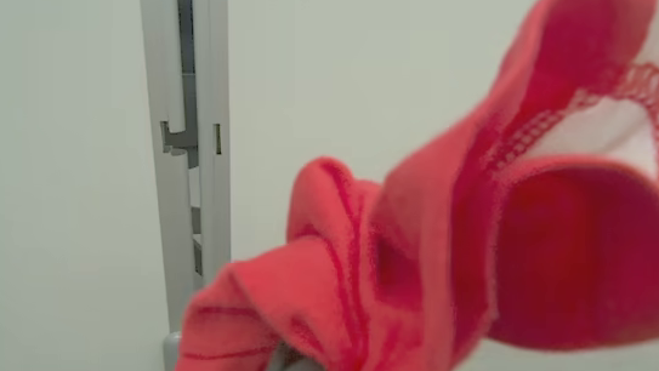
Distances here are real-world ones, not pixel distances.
Distance (point (187,257), point (250,154)) ... 151 millimeters.
point (103,109) distance to camera ... 647 millimeters.
camera-to-point (187,257) distance ... 723 millimeters.
sensor-to-point (157,365) distance ... 761 millimeters.
